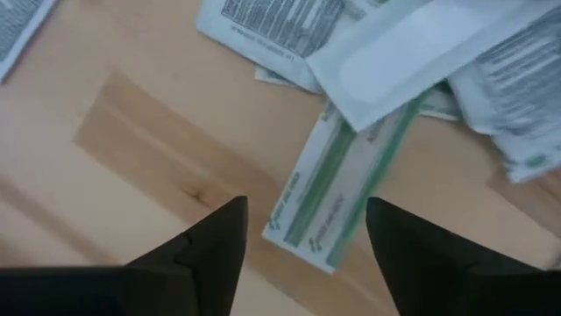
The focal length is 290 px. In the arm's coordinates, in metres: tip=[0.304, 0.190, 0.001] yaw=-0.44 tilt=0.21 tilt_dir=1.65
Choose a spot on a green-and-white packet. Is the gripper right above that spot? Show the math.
Green-and-white packet: at (345, 159)
Spot straight below the gripper: (308, 197)
Gap right in the image ≈ 0.015 m
Gap up in the image ≈ 0.017 m
Image right, in the arm's axes = (cos(yaw), sin(yaw)) = (cos(-0.44), sin(-0.44)) = (0.905, -0.426)
Image up, in the arm's axes = (-sin(yaw), cos(yaw)) = (0.426, 0.905)
Move = gap right * image right + gap up * image up = 0.015 * (0.905, -0.426) + 0.017 * (0.426, 0.905) = (0.021, 0.009) m
New position = tip + move = (0.304, 0.190) + (0.021, 0.009) = (0.325, 0.199) m
Distance to move = sqrt(0.021^2 + 0.009^2) = 0.023 m
Lined up (within 0.02 m)? 0.023 >= 0.02, so no
